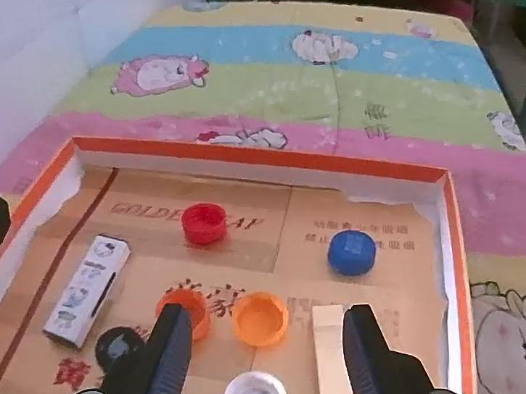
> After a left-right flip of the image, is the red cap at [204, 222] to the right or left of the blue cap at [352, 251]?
right
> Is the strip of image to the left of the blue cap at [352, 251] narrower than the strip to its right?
no
